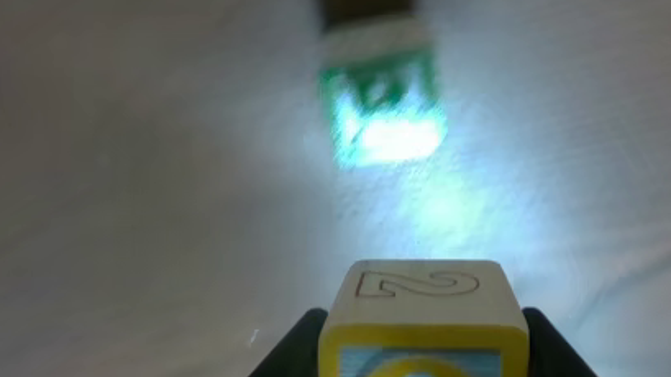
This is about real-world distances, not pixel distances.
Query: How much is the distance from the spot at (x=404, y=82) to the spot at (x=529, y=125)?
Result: Approximately 1.8 in
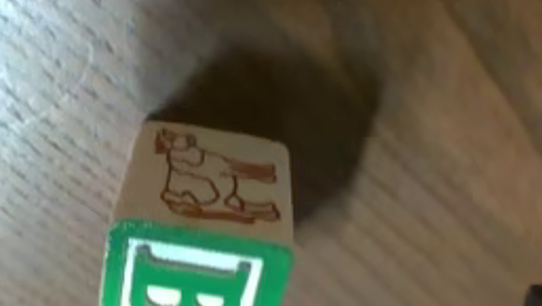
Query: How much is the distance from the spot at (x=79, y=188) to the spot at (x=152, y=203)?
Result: Approximately 1.4 in
